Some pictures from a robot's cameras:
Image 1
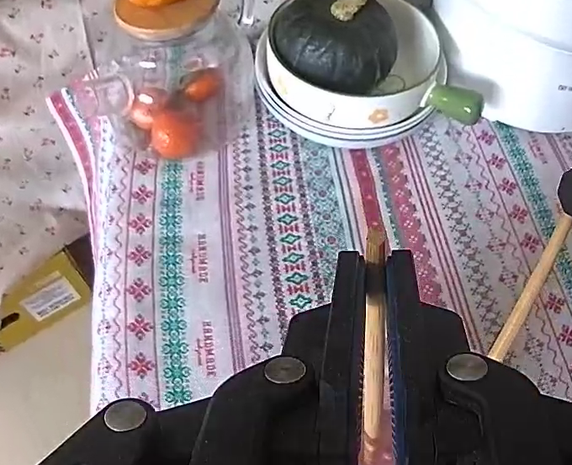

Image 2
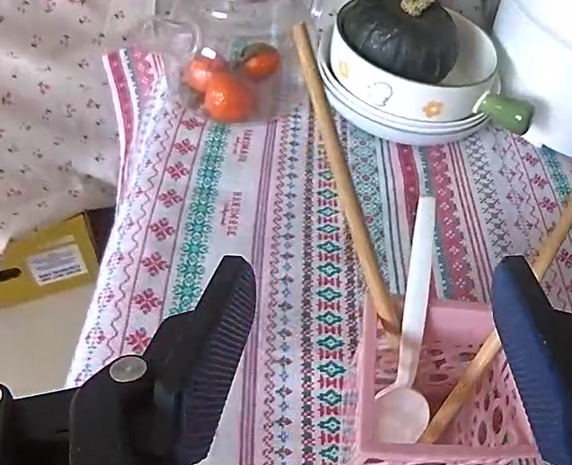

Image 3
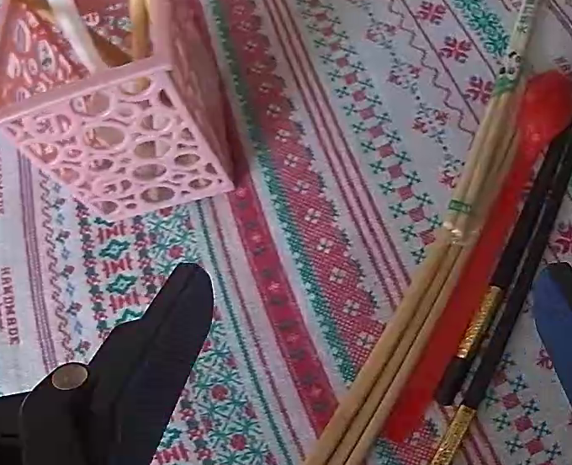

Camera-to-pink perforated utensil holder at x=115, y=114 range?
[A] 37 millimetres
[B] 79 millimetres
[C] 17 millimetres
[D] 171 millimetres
[D] 171 millimetres
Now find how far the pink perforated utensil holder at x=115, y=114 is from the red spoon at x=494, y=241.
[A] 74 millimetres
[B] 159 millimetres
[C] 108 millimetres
[B] 159 millimetres
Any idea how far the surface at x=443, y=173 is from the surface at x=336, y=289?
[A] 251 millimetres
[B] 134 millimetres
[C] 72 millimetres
[C] 72 millimetres
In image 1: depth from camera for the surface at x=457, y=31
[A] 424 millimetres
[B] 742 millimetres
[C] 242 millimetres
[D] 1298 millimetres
[A] 424 millimetres
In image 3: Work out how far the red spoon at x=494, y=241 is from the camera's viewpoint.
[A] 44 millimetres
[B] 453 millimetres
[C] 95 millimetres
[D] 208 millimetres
[D] 208 millimetres
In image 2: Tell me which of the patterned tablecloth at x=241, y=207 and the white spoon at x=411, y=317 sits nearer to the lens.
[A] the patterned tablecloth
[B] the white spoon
[B] the white spoon
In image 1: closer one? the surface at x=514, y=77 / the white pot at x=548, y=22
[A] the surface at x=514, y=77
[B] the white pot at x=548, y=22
[B] the white pot at x=548, y=22
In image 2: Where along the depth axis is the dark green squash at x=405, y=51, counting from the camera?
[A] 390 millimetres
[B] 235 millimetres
[A] 390 millimetres
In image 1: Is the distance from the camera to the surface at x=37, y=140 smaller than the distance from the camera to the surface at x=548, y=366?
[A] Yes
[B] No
[B] No
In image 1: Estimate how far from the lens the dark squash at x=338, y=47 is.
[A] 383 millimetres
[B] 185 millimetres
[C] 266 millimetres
[A] 383 millimetres
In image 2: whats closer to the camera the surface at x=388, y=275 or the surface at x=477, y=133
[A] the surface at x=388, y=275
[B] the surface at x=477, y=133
[A] the surface at x=388, y=275
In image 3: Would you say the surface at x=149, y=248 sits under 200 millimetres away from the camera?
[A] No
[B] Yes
[A] No
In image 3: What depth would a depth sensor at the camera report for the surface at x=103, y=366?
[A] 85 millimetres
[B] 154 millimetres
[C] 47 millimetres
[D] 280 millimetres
[A] 85 millimetres
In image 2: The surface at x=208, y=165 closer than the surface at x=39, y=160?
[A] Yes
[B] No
[A] Yes
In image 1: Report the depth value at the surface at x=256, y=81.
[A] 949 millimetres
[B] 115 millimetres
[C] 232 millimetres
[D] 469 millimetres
[D] 469 millimetres
